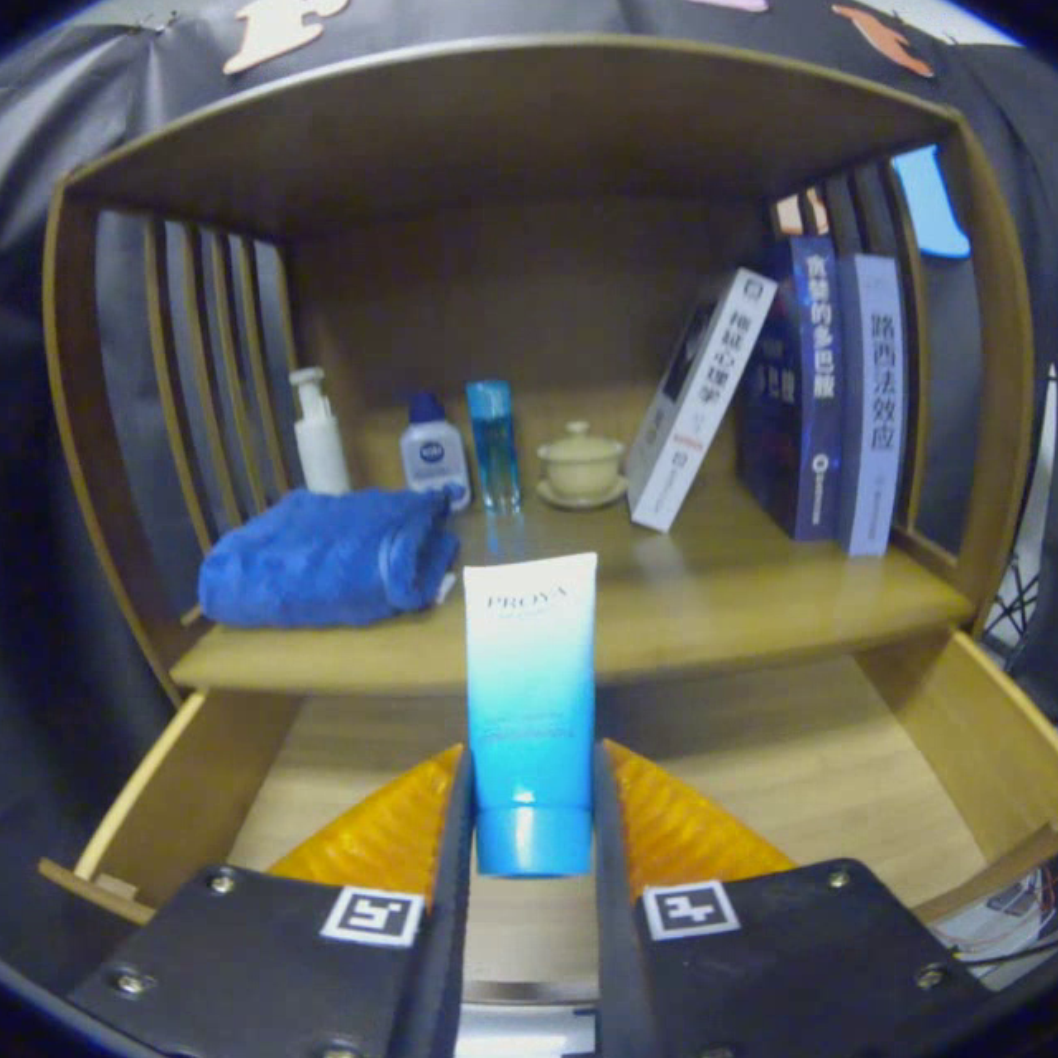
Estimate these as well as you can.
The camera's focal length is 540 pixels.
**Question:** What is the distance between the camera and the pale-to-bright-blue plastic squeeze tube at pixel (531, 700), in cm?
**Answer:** 14.3

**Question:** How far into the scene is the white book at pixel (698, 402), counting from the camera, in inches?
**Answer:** 15.3

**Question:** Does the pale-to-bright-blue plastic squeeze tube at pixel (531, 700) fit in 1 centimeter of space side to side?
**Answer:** nope

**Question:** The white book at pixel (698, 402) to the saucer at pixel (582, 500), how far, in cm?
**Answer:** 15.6

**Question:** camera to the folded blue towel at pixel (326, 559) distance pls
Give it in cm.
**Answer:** 32.2

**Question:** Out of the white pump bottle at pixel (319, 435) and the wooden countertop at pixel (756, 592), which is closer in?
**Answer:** wooden countertop

